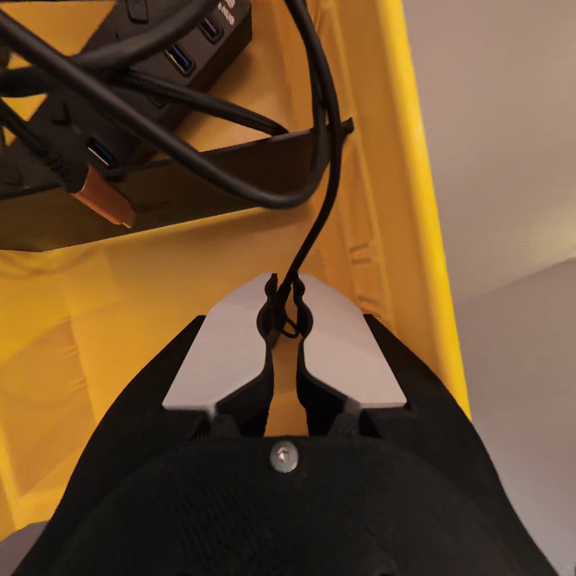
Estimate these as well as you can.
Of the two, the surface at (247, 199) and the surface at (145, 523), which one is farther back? the surface at (247, 199)
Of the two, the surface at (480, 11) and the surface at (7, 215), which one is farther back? the surface at (480, 11)
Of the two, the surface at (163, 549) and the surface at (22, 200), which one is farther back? the surface at (22, 200)
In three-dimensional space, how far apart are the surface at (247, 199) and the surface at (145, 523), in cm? approx. 6.8 cm
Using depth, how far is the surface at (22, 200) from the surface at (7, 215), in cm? approx. 1.9 cm
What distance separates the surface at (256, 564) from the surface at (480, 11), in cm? approx. 28.8 cm
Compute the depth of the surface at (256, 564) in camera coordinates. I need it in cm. approx. 3.8 cm
